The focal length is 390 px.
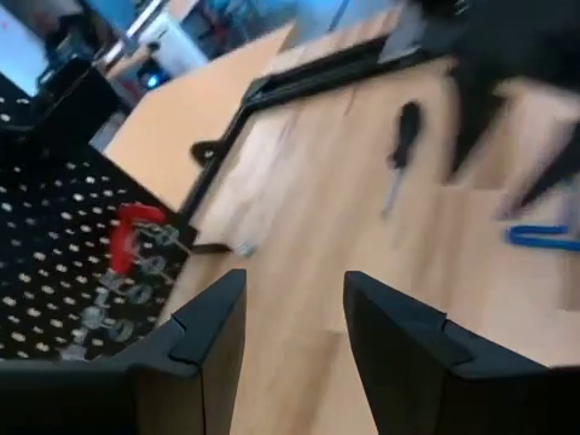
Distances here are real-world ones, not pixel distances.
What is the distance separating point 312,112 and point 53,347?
477mm

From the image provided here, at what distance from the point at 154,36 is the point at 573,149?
1689 millimetres

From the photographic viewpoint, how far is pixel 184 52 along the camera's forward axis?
5.515ft

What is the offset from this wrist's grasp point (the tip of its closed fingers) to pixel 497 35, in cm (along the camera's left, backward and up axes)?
(-10.4, -9.9, 11.3)

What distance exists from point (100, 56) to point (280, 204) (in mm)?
3778

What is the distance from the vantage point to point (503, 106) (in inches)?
11.31

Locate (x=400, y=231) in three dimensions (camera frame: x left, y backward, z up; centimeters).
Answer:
(-10.8, -39.5, -1.4)

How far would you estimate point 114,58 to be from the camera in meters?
3.222

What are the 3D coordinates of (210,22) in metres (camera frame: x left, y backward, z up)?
(0.861, -4.172, 2.108)

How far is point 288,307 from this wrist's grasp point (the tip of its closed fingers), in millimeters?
314

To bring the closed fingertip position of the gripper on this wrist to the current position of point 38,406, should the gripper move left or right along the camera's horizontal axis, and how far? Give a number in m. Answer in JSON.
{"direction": "left", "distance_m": 0.024}

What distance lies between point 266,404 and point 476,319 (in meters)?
0.197

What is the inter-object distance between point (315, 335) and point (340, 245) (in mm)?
101

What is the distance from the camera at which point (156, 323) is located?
0.483 m

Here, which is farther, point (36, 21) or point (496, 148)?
point (36, 21)

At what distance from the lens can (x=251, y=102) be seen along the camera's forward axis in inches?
28.84

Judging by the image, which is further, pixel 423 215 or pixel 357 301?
pixel 423 215

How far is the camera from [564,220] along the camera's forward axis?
1.036 feet

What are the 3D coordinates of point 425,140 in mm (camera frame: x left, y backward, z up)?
(-151, -451, 86)

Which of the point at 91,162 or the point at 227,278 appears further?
the point at 91,162

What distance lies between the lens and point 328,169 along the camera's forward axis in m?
0.518

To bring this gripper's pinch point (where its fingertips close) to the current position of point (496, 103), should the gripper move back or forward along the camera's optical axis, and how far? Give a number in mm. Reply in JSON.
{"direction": "forward", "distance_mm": 172}

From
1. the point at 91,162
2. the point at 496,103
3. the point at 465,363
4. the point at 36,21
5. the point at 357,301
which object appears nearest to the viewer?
the point at 465,363

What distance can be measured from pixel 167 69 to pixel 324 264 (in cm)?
158.8

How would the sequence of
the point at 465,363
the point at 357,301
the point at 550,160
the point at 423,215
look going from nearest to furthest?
the point at 465,363, the point at 357,301, the point at 550,160, the point at 423,215

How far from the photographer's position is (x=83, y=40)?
3539 mm

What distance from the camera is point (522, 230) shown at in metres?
0.327
